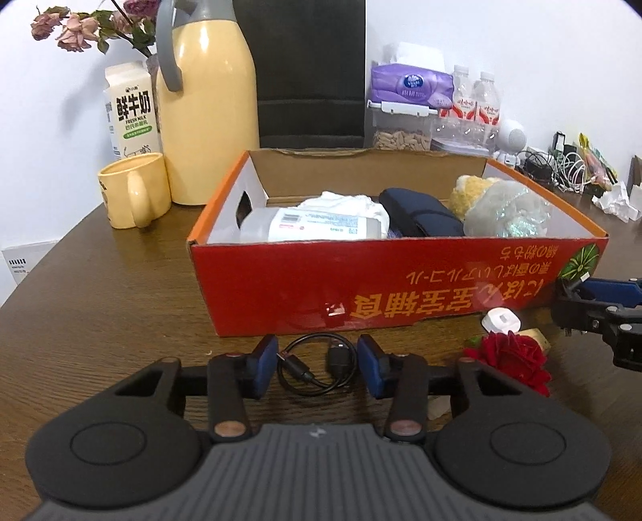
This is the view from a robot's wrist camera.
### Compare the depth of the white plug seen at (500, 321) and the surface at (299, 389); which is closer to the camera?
surface at (299, 389)

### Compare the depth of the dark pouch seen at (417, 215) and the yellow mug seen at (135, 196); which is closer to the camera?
dark pouch

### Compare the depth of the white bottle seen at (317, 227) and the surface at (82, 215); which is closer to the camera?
white bottle seen at (317, 227)

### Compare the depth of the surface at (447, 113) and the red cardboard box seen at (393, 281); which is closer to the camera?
red cardboard box seen at (393, 281)

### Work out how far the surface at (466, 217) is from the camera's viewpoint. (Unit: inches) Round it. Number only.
8

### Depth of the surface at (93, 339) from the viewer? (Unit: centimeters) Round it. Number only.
18

